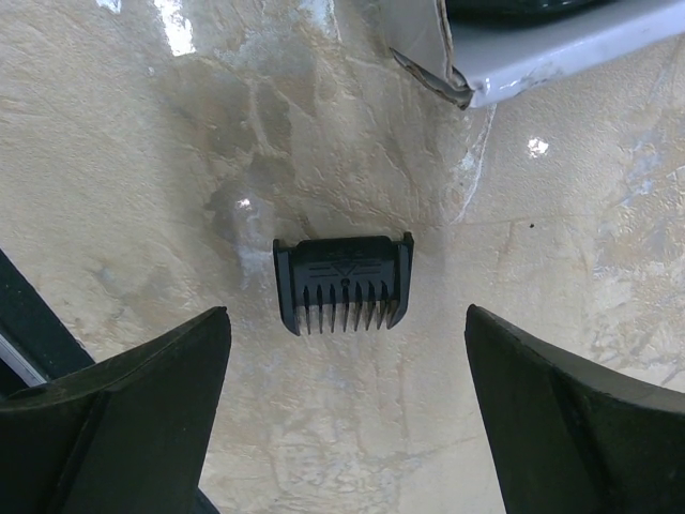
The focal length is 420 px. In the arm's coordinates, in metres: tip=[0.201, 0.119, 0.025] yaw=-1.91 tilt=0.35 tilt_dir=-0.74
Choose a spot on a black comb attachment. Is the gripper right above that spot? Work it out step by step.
Black comb attachment: at (346, 284)
Where the gripper would land: (343, 297)
Offset right in the picture ≈ 0.001 m
Offset up in the picture ≈ 0.006 m
Picture right, in the arm's axes = (cos(yaw), sin(yaw)) = (cos(-1.91), sin(-1.91)) = (-0.333, -0.943)
Picture up, in the arm's axes = (-sin(yaw), cos(yaw)) = (0.943, -0.333)
Move = offset right × picture right + offset up × picture up = 0.001 × (-0.333, -0.943) + 0.006 × (0.943, -0.333) = (0.005, -0.003) m
New position = tip + move = (0.201, 0.119) + (0.005, -0.003) = (0.206, 0.116) m
Length of the move = √(0.005² + (-0.003)²) = 0.006 m
Lined up (within 0.02 m)? 0.006 < 0.02, so yes
